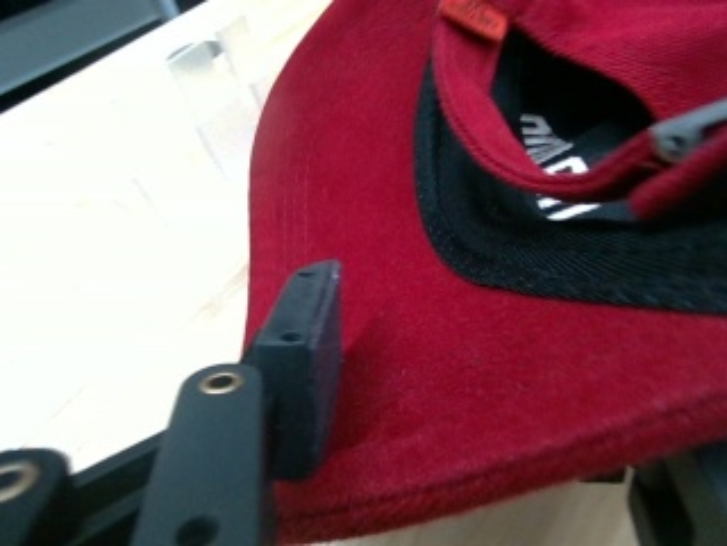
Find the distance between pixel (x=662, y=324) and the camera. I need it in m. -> 0.083 m
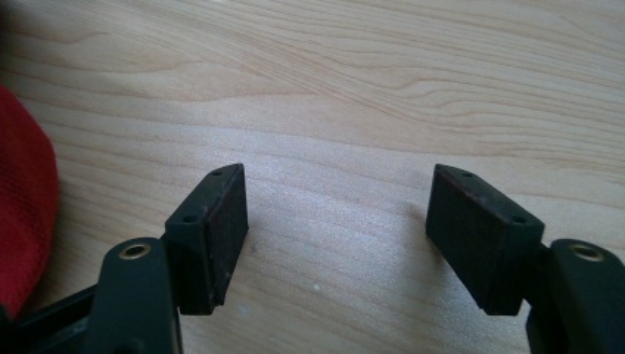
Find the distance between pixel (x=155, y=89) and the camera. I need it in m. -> 0.140 m
